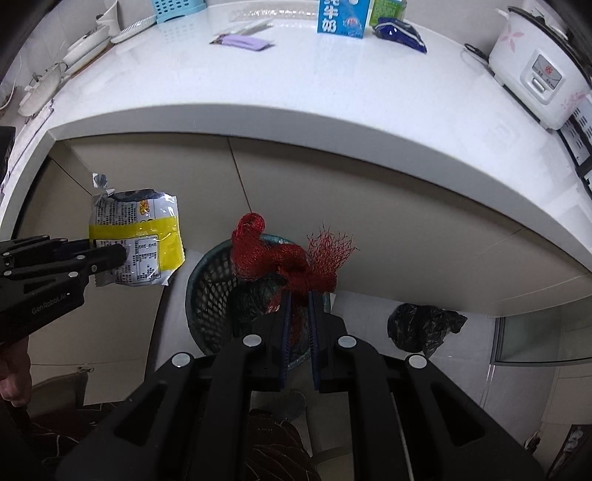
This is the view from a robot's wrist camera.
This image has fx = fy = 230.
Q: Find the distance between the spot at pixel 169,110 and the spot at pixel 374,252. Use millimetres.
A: 391
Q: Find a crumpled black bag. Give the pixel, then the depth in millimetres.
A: 421,325, 751 millimeters
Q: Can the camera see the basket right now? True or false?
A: true
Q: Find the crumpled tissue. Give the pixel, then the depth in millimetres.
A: crumpled tissue not found
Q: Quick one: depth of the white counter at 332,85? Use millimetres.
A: 159
